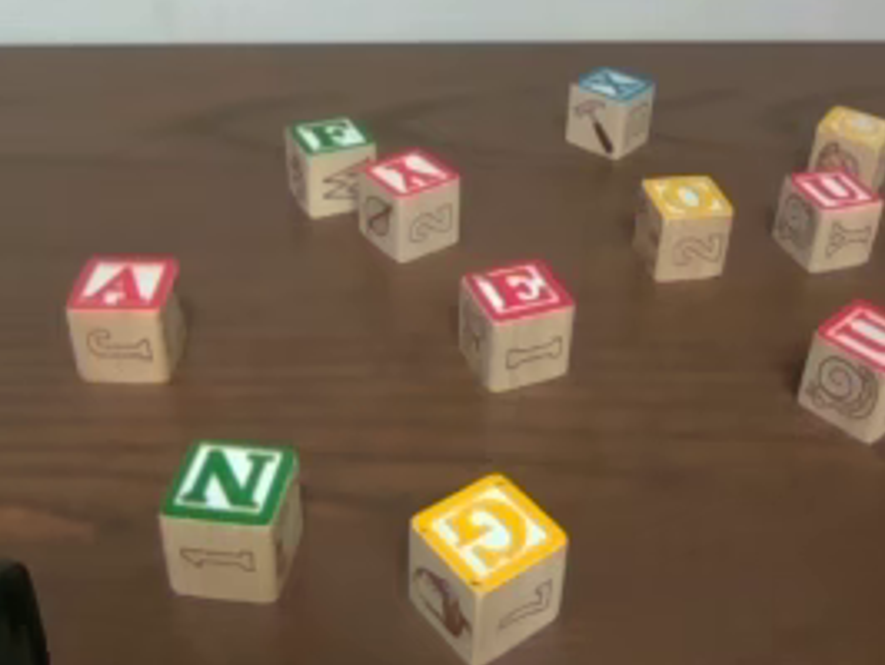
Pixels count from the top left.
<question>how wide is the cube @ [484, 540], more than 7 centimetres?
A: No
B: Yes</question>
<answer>A</answer>
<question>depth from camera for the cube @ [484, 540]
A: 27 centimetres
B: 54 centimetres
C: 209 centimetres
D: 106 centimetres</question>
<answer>A</answer>
